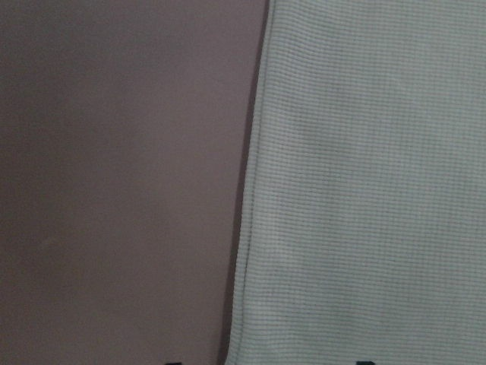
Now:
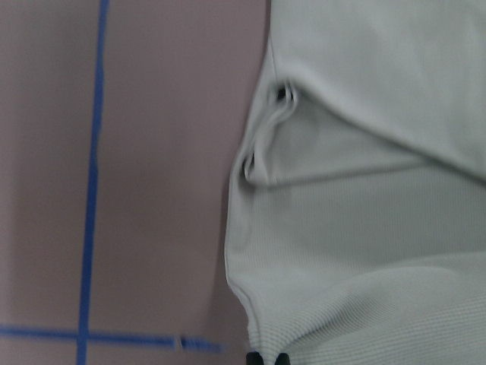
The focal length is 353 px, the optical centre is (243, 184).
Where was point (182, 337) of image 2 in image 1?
out of view
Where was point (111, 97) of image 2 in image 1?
out of view
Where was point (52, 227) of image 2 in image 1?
out of view
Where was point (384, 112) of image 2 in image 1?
out of view
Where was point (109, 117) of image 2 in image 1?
out of view
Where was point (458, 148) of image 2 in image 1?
out of view
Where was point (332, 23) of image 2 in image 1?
out of view
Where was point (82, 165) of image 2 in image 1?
out of view
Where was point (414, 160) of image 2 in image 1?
out of view
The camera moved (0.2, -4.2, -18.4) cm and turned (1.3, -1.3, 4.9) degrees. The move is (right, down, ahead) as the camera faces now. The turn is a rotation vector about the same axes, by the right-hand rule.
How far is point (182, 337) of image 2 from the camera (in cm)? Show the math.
In image 1: out of view, so can't triangulate
Depth ≈ 34.9 cm
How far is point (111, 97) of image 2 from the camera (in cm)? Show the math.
In image 1: out of view, so can't triangulate
Depth ≈ 36.4 cm
